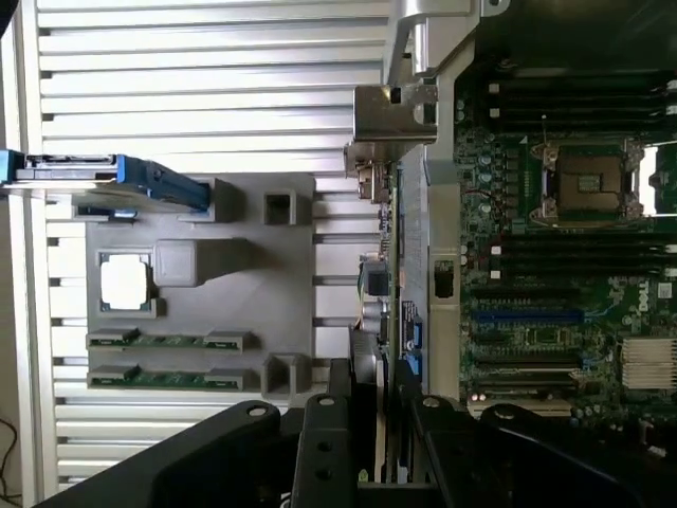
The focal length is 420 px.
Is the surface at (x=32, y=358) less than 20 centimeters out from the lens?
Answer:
no
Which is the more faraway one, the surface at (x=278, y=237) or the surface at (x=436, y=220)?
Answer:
That would be the surface at (x=278, y=237).
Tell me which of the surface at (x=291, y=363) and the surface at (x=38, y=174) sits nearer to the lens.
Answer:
the surface at (x=38, y=174)
